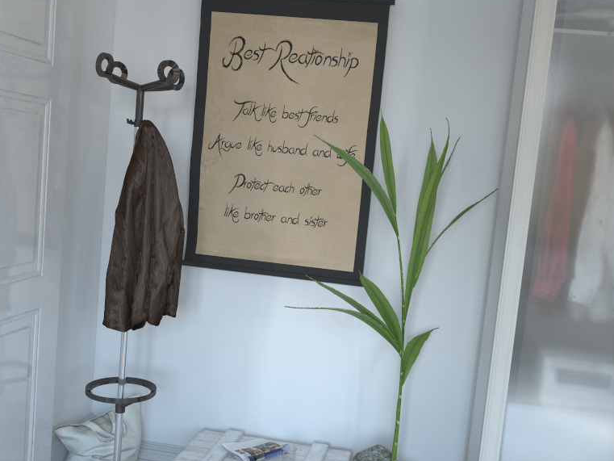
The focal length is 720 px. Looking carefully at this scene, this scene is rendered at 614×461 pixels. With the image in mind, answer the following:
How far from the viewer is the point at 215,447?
281cm

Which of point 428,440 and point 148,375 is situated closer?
point 428,440

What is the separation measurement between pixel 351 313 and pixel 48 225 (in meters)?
1.10

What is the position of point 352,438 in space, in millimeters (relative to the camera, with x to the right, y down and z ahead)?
(190, 874, 2975)

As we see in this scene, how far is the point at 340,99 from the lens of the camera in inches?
112

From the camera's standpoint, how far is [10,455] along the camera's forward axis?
2446 millimetres

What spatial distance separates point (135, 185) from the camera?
248 cm

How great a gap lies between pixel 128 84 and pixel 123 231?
510mm

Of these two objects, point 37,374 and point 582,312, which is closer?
point 37,374

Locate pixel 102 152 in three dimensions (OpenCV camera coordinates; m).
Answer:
(-0.86, -0.33, 3.05)

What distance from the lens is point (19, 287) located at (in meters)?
2.40

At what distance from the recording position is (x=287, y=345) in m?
3.00

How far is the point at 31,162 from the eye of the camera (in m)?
2.40

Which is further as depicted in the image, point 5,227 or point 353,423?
point 353,423

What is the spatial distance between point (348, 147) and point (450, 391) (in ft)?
3.52

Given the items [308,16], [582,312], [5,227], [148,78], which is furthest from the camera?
[582,312]

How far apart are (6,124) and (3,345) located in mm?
703

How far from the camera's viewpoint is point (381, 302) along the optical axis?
2.35 metres

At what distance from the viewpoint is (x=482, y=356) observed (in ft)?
8.38

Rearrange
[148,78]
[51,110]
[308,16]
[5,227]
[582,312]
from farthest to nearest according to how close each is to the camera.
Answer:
[582,312] > [148,78] > [308,16] > [51,110] > [5,227]

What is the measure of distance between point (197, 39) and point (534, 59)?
1.48 metres

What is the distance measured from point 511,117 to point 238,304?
52.9 inches

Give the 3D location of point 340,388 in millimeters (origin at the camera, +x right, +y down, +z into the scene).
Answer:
(139, 661, 2971)
